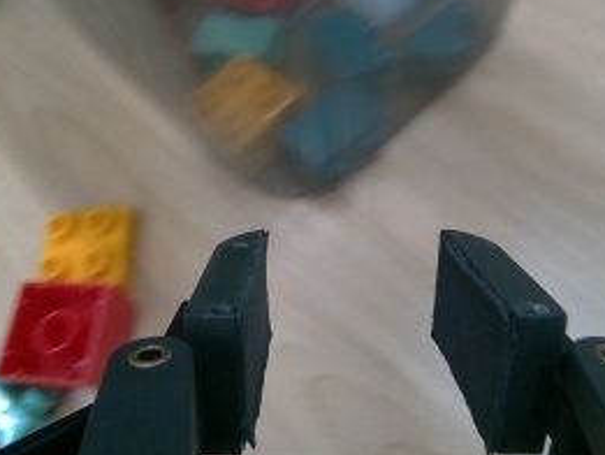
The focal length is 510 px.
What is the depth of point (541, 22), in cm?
19.9
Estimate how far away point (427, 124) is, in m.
0.189
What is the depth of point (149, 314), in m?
0.177
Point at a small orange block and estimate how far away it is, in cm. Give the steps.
Location: (89, 235)
Edges: (48, 243), (131, 247)
Size in the image = √((131 - 48)² + (247 - 243)²) = 83 px
True size ≈ 3.1 cm
Distance = focal length × true size / size in the image = 510 × 3.1 / 83 = 19.0 cm
